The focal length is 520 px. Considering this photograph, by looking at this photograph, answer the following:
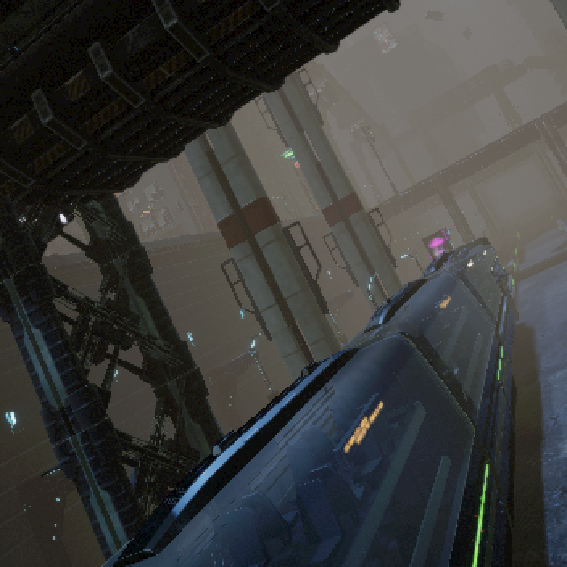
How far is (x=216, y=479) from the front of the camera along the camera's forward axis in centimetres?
644

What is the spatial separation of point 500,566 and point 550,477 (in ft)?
19.2

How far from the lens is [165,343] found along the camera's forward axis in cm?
1212

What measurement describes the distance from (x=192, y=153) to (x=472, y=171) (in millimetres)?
45788

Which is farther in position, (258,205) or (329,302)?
(329,302)

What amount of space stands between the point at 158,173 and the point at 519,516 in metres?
50.7

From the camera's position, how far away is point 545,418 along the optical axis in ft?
57.9

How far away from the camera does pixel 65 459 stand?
10058 millimetres

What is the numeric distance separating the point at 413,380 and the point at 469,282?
12.1 meters

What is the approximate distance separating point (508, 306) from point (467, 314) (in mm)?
6996

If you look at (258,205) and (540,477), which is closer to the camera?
(540,477)

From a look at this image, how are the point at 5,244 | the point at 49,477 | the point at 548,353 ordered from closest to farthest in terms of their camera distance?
the point at 5,244, the point at 49,477, the point at 548,353

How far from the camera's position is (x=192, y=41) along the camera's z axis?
24.1 ft

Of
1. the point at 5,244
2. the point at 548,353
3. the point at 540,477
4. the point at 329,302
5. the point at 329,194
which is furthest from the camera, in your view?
the point at 329,302

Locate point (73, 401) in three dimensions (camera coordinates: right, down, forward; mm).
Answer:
(-3498, 1902, 9795)

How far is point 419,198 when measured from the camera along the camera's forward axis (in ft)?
196

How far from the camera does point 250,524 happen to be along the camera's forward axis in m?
7.64

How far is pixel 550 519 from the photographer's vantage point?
1276 cm

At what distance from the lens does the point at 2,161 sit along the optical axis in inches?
356

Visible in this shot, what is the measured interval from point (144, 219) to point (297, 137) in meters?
34.0

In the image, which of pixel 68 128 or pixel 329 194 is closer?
pixel 68 128

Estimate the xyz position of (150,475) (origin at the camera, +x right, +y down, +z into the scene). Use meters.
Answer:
(-2.51, 3.66, 11.33)

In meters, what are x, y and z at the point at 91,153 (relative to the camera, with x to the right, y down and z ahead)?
(-3.28, -2.31, 9.19)
